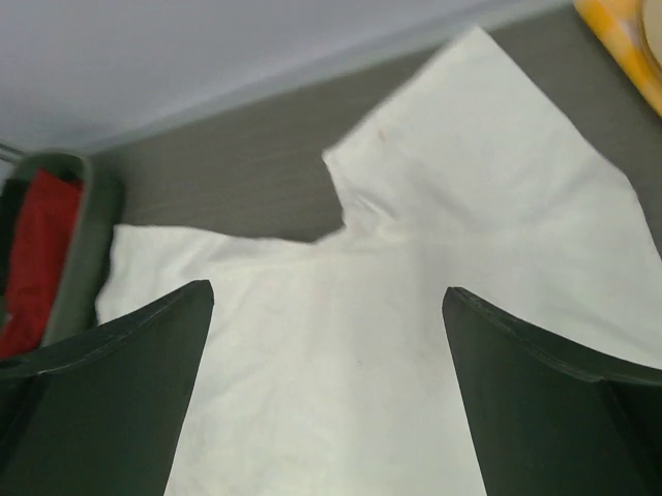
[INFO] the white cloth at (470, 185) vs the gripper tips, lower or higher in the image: higher
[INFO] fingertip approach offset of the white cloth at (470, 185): 0.182 m
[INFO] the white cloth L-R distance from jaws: right: 0.120 m
